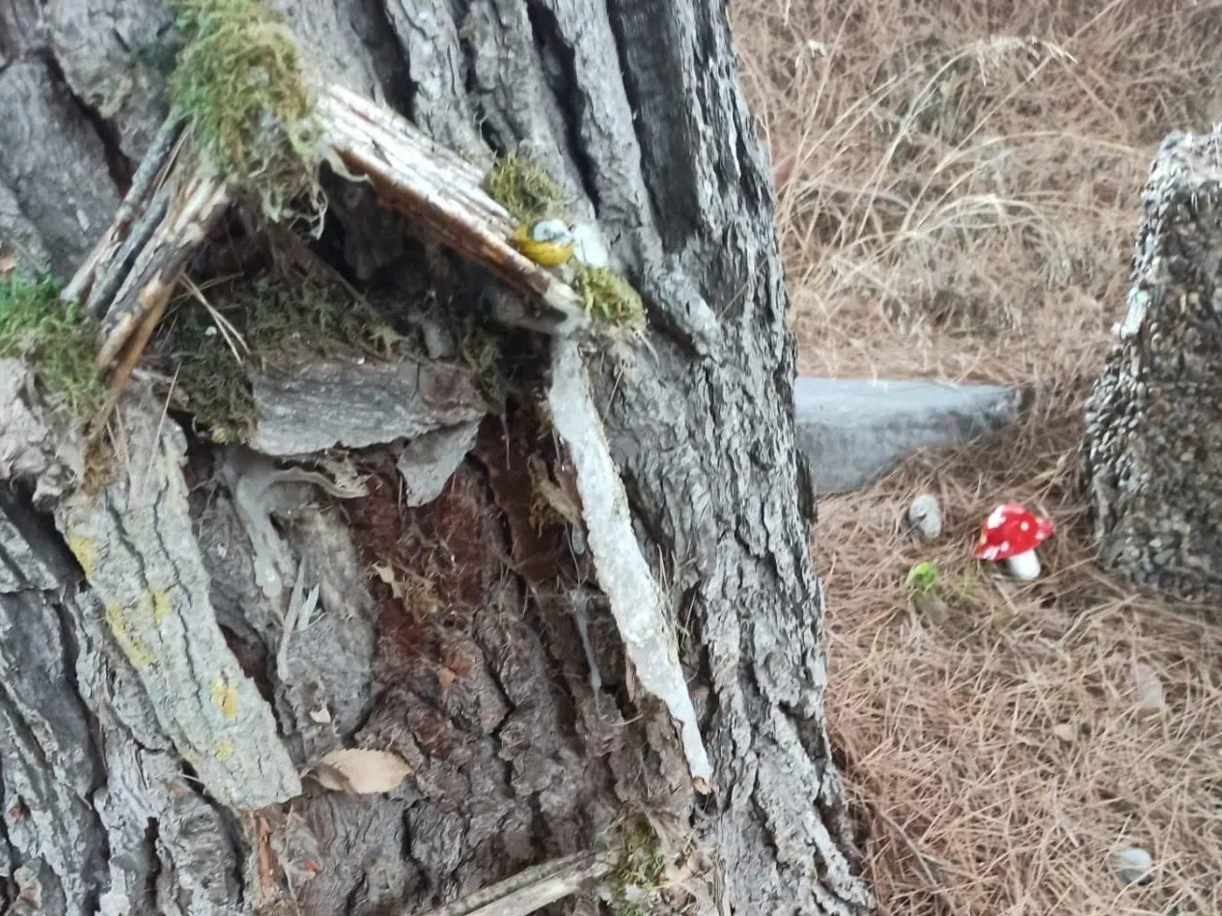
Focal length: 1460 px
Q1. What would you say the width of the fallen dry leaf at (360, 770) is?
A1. 2.5 centimetres

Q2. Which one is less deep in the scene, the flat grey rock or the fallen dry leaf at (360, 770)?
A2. the fallen dry leaf

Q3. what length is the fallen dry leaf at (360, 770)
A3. 5.4 centimetres

